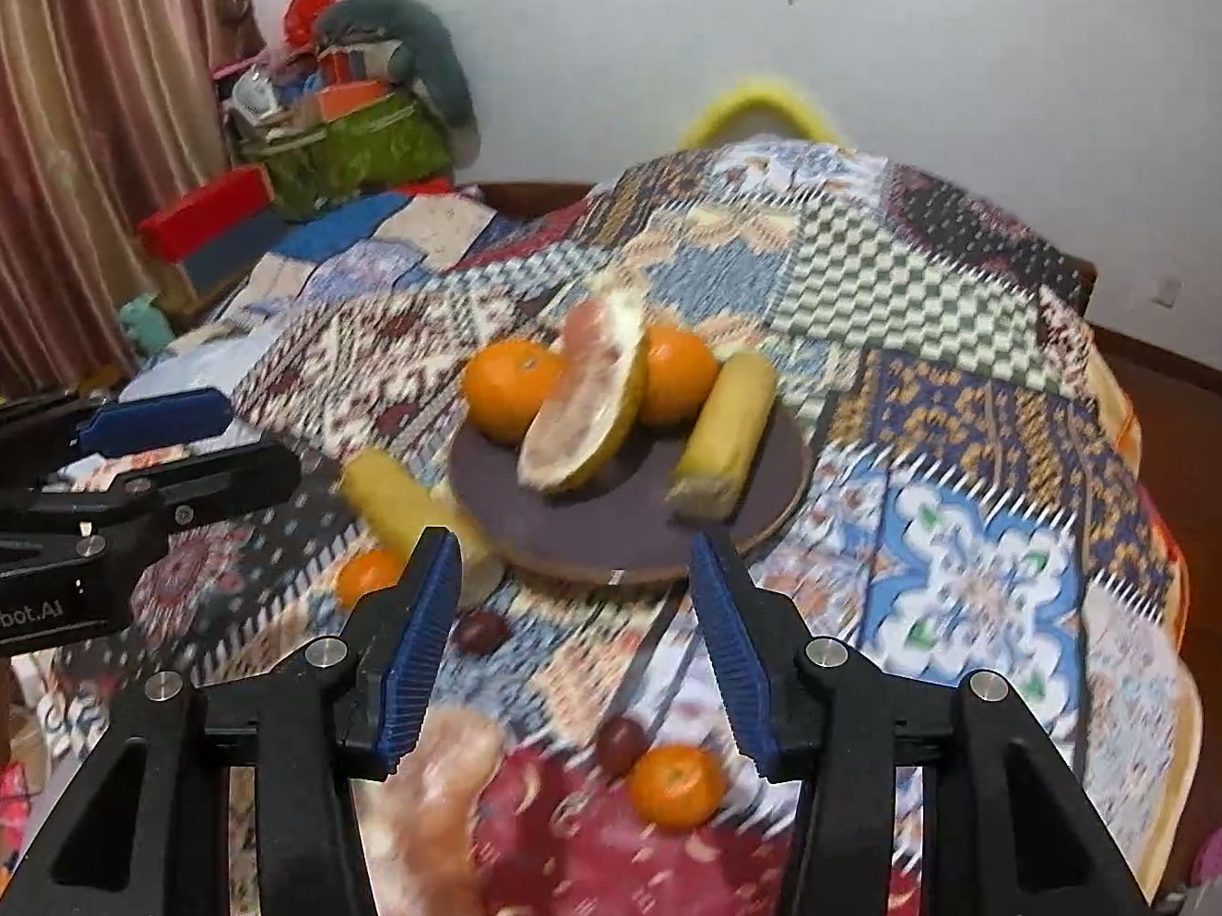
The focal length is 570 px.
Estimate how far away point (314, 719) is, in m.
0.060
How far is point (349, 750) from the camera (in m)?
0.060
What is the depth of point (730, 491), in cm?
25.0
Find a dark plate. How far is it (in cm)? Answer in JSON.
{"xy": [611, 533], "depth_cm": 26.9}
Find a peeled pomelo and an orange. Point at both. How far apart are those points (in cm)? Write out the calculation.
Peeled pomelo: pixel (589, 412), depth ~ 28.3 cm
Orange: pixel (507, 379), depth ~ 31.1 cm
Difference across the image ~ 4.7 cm
Depth difference = 31.1 - 28.3 = 2.8 cm
Total distance = sqrt(difference across the image**2 + depth difference**2) = sqrt(4.7**2 + 2.8**2) = 5.5 cm
